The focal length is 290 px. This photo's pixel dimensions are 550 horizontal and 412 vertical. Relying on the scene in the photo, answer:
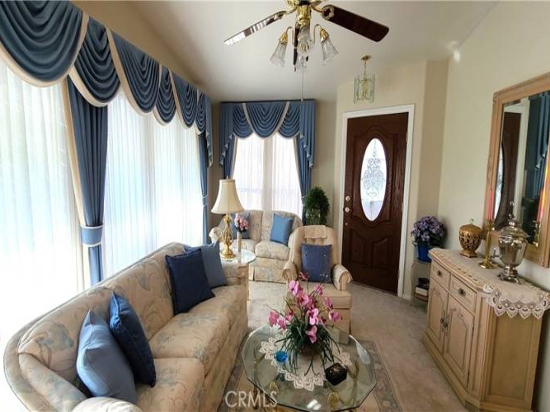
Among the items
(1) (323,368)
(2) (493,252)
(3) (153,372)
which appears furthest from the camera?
(2) (493,252)

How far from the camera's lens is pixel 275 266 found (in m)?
4.03

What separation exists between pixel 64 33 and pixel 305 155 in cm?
367

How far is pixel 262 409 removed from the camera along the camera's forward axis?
1838 millimetres

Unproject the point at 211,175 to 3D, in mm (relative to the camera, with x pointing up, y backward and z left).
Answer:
(557, -5130, 1156)

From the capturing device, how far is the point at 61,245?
6.17 ft

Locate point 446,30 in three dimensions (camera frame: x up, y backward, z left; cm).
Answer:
(169, -292, -164)

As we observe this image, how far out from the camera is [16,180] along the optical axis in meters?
1.56

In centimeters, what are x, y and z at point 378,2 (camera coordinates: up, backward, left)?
(174, -254, -87)

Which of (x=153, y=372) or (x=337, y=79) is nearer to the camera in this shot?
(x=153, y=372)

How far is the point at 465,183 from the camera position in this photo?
2.95 metres

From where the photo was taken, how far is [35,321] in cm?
132

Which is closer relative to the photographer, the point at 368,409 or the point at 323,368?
the point at 323,368

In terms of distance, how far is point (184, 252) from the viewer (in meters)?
2.50

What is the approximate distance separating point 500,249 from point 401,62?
2446 mm

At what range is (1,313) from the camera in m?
1.48

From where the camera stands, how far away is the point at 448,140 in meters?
3.33

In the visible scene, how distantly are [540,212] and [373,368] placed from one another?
146 cm

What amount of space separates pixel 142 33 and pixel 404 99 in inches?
118

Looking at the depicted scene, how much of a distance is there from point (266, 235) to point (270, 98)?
2.25 meters

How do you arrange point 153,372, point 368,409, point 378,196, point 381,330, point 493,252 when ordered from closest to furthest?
point 153,372
point 368,409
point 493,252
point 381,330
point 378,196

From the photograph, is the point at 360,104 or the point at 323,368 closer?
the point at 323,368

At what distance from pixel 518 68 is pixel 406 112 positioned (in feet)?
4.44
